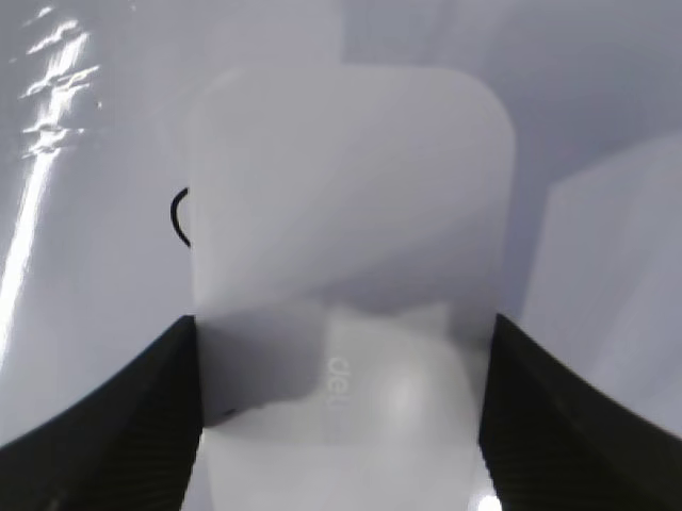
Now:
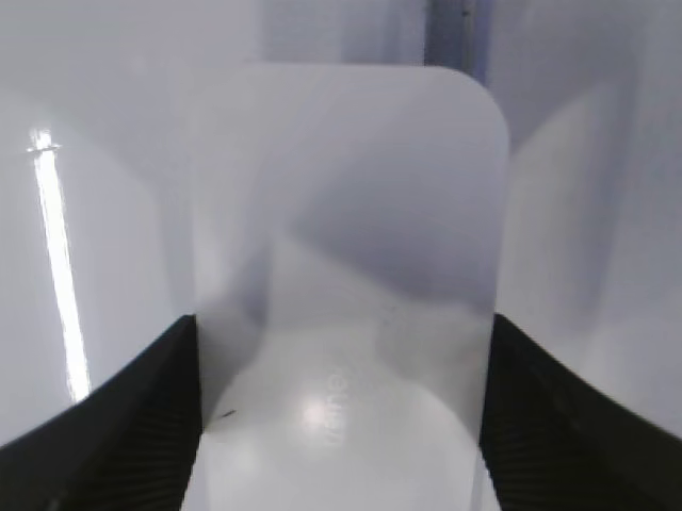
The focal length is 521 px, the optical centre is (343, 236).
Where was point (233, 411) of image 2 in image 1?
moved
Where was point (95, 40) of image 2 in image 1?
[609, 22]
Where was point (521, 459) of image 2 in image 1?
on the gripper
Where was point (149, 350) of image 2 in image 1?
on the gripper
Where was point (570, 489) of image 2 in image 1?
on the gripper
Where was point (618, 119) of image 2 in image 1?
out of view
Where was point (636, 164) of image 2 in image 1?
out of view
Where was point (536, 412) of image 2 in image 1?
on the gripper
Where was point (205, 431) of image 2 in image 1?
moved
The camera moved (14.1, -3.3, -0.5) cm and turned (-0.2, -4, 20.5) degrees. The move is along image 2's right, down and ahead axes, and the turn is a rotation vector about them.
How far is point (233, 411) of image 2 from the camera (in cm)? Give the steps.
Same point in image 1: it moved, so can't triangulate
Depth ~ 11.2 cm
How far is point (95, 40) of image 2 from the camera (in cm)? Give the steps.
Same point in image 1: (609, 22)
Lens distortion: small
Without the rotation = (609, 22) rotated by (0.2, 4, -20.5) degrees = (559, -76)
Parallax in x = 559 - 95 = 464 px
Pixels from centre = 559 - 343 = 216 px
Depth = (focal length * move right - pixels from centre * move ahead) / parallax = (521 * 14.1 - 216 * (-0.5)) / 464 = (7346.1 - (-108)) / 464 = 7454.1 / 464 = 16.1 cm
